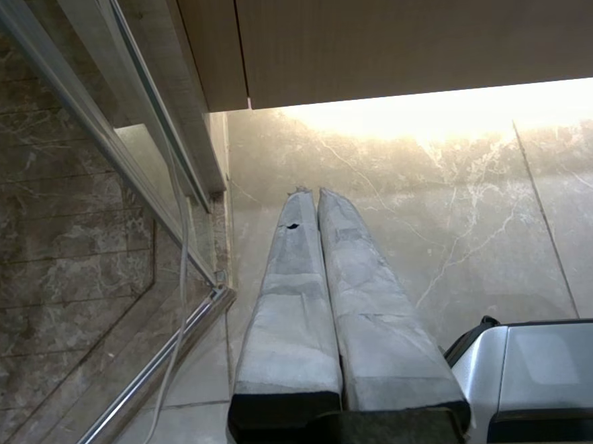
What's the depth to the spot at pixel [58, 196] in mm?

~747 mm.

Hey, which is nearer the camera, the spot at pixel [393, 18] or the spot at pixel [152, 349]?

The spot at pixel [393, 18].

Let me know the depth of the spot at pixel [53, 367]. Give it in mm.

~634 mm.

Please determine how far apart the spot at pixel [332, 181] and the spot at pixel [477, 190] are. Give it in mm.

~263 mm.

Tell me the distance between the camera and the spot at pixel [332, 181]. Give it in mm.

~803 mm.

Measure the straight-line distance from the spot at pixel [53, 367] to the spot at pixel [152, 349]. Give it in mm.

~150 mm.

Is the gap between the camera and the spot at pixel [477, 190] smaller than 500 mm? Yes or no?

No.

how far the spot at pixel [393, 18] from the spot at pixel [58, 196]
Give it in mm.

~615 mm.

